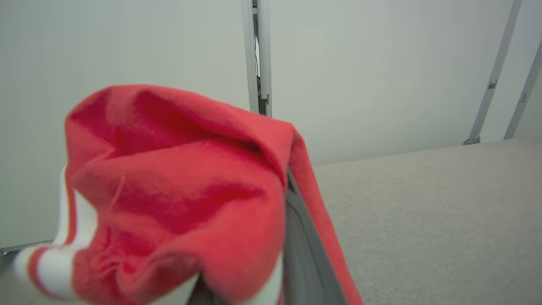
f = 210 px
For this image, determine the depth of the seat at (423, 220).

roughly 0.327 meters

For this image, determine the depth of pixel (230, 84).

roughly 0.645 meters

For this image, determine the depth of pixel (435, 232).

roughly 0.306 meters

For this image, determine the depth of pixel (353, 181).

roughly 0.446 meters

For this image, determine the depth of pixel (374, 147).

roughly 0.897 meters

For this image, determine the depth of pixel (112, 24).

roughly 0.505 meters

